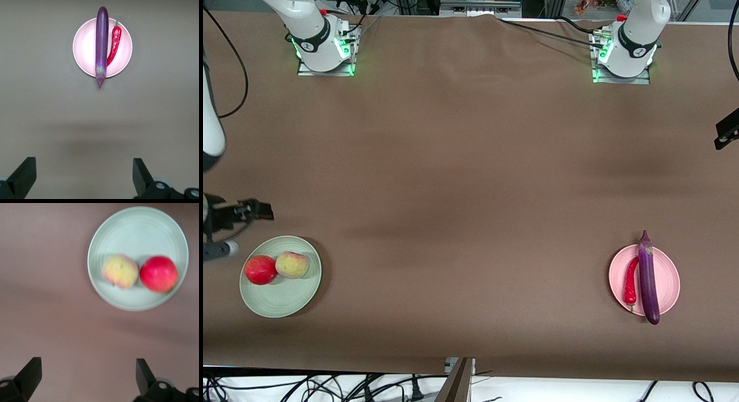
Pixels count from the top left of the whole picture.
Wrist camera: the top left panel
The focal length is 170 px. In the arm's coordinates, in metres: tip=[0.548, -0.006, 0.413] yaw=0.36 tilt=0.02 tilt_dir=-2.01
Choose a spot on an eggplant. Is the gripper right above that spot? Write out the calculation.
Eggplant: at (102, 42)
Where the gripper would land: (94, 104)
Gap right in the picture ≈ 0.031 m
Gap up in the picture ≈ 0.199 m
Picture right, in the arm's axes = (cos(yaw), sin(yaw)) = (cos(0.36), sin(0.36)) = (0.936, 0.352)
Picture up, in the arm's axes = (-sin(yaw), cos(yaw)) = (-0.352, 0.936)
Move = gap right × picture right + gap up × picture up = 0.031 × (0.936, 0.352) + 0.199 × (-0.352, 0.936) = (-0.041, 0.197) m
New position = tip + move = (0.548, -0.006) + (-0.041, 0.197) = (0.507, 0.191) m
Length of the move = √((-0.041)² + 0.197²) = 0.201 m
Lined up (within 0.02 m)? 0.201 ≥ 0.02, so no
